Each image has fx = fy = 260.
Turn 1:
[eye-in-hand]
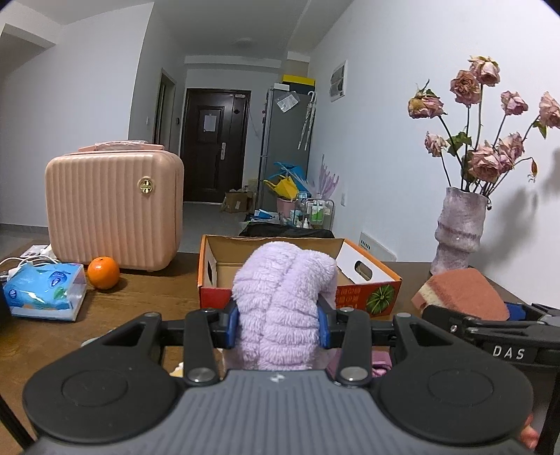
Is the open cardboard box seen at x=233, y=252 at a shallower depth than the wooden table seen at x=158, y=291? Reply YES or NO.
NO
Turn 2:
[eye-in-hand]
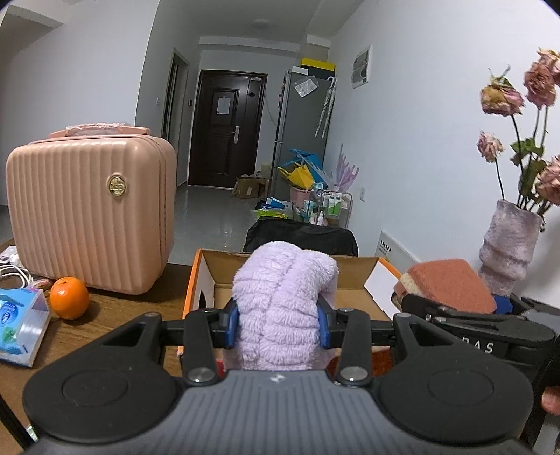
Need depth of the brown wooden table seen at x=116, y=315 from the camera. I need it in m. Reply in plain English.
Its depth is about 0.305 m.
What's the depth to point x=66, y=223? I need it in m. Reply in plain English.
Around 0.283 m.
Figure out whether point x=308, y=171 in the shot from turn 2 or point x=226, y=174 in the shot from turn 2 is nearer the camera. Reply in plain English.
Going with point x=308, y=171 in the shot from turn 2.
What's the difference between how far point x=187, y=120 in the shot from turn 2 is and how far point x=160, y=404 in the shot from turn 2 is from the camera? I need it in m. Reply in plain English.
3.802 m, approximately.
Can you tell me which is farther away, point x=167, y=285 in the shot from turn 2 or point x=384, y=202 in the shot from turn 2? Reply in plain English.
Farther: point x=384, y=202 in the shot from turn 2
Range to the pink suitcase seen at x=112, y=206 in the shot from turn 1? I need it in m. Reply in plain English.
Looks like 0.409 m.
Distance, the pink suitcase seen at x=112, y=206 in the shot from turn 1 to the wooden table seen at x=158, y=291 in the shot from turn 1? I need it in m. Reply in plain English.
About 0.177 m apart.
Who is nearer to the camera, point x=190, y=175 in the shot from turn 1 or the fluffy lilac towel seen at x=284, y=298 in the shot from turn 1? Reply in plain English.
The closer one is the fluffy lilac towel seen at x=284, y=298 in the shot from turn 1.
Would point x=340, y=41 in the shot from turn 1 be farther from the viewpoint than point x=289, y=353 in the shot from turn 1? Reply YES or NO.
YES
